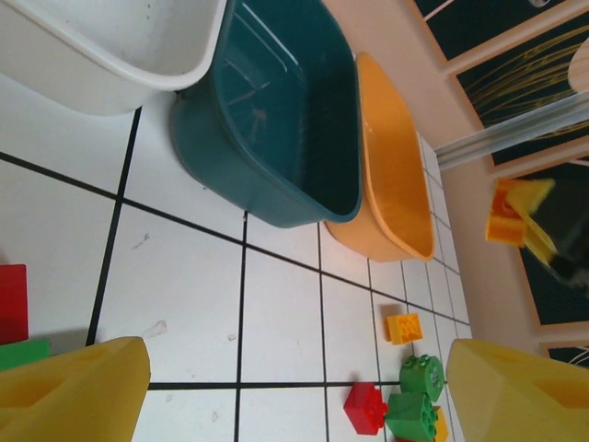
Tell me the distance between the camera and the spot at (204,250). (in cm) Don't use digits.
twenty-five centimetres

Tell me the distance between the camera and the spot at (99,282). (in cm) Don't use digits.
nineteen centimetres

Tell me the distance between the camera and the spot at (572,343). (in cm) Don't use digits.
sixty-four centimetres

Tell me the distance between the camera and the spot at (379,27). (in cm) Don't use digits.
fifty-seven centimetres

